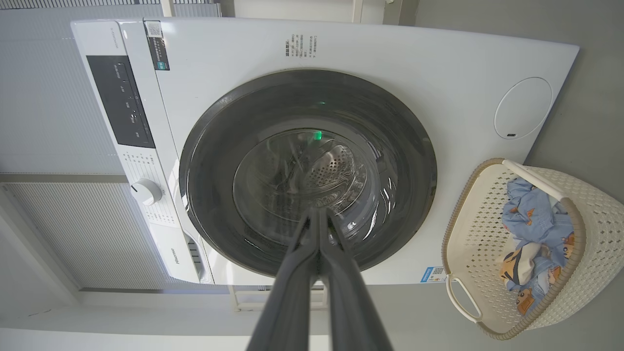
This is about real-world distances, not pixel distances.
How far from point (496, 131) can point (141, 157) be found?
64.2 centimetres

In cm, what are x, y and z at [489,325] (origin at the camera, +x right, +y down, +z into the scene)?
(31.6, 26.6, 40.7)

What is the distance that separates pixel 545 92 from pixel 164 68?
61.2cm

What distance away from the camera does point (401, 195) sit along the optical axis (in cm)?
45.0

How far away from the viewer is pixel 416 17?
2.980ft

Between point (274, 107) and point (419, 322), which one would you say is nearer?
point (274, 107)

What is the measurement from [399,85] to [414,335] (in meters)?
1.000

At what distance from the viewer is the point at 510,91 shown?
1.252 ft

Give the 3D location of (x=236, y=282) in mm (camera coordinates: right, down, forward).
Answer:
(-189, 277, 614)

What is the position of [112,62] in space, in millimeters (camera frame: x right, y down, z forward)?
(-296, -168, 349)

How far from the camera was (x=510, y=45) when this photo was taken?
1.134 ft

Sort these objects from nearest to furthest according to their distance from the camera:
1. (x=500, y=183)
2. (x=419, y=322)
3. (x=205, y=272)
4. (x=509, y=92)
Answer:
(x=509, y=92) < (x=500, y=183) < (x=205, y=272) < (x=419, y=322)

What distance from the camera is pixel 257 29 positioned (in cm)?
32.9

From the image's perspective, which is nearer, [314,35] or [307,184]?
[314,35]

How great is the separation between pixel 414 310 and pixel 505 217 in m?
0.679

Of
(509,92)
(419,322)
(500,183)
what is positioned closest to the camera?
(509,92)

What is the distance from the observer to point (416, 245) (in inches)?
22.19

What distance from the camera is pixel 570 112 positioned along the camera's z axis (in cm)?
38.4

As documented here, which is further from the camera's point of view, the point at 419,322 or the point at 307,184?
the point at 419,322

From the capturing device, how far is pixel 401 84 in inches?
14.64

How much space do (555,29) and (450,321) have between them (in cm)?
77.1

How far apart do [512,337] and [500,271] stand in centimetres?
13.0

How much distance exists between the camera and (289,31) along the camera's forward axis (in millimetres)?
332
